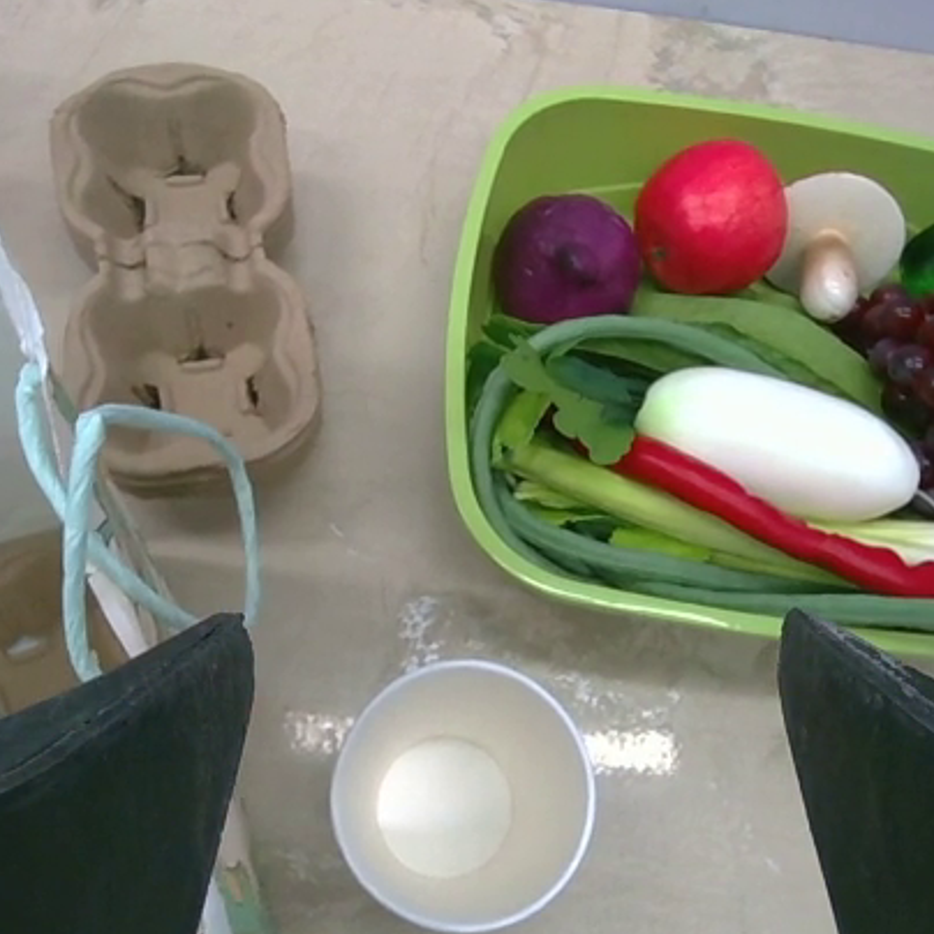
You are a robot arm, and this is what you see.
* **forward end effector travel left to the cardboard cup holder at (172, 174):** 354 millimeters
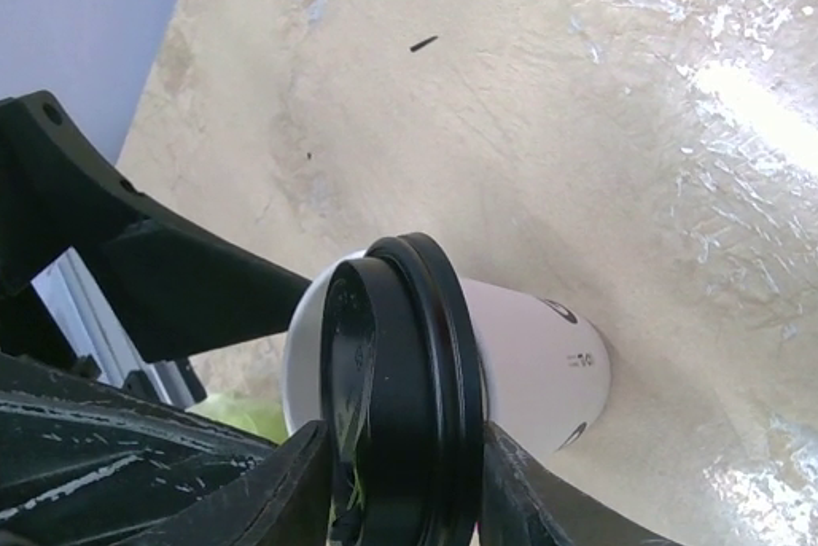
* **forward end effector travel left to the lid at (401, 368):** 10 millimeters
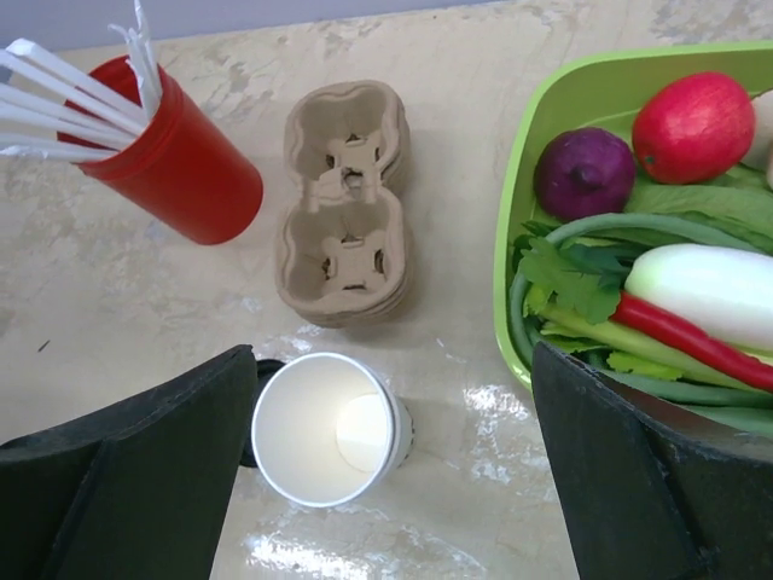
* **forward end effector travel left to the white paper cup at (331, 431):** 85 millimeters
